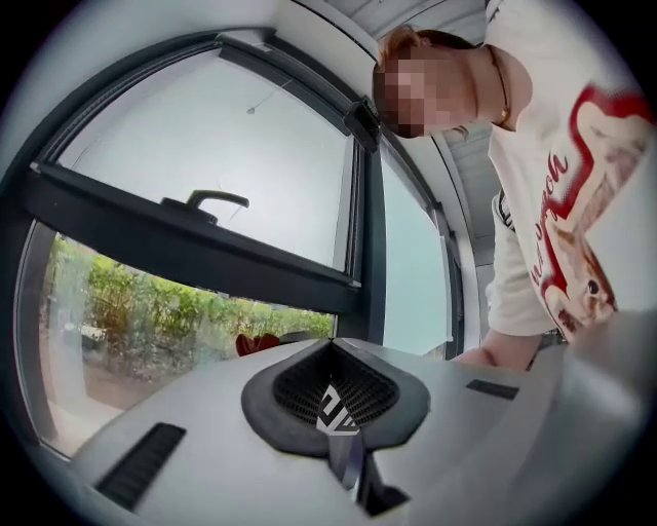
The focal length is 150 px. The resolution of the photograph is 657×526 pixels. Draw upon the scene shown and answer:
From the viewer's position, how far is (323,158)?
0.539 metres

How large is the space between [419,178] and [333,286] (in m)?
2.007

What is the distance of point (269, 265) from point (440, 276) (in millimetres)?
1726

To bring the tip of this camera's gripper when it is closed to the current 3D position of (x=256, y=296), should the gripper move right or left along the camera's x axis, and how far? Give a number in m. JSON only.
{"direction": "left", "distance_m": 0.141}

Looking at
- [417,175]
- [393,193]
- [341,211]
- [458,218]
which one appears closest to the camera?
[341,211]

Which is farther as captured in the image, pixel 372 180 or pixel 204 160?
pixel 372 180

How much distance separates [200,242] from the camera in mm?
210

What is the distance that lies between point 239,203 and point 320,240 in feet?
0.813

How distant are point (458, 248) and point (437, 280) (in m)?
1.817

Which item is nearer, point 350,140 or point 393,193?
point 350,140

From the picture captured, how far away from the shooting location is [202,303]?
261mm

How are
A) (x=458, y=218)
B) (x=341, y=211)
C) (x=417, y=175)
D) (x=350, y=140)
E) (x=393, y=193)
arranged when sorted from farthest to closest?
(x=458, y=218) > (x=417, y=175) > (x=393, y=193) > (x=350, y=140) > (x=341, y=211)

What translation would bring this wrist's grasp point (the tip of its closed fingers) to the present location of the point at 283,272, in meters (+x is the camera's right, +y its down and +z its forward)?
(-0.100, -0.028, 0.191)

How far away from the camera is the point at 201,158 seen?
0.859ft

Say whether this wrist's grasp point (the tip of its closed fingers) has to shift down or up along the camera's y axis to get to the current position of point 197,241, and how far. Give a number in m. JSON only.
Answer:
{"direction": "up", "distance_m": 0.083}

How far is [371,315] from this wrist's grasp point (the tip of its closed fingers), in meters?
0.297

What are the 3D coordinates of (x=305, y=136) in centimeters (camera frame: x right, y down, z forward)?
(-9.4, -47.3, 49.7)

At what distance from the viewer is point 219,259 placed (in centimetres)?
22.8

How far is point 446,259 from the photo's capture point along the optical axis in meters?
1.680

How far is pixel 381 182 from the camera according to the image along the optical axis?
0.574 m

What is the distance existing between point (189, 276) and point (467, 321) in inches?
119.19

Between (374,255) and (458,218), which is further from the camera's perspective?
(458,218)

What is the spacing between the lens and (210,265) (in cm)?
21.8

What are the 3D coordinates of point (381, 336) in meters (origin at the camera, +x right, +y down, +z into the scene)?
(0.138, 0.207, 0.383)

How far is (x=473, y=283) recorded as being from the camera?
6.631ft

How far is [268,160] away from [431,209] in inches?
95.69

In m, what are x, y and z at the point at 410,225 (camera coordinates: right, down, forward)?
(0.567, -0.244, 1.015)
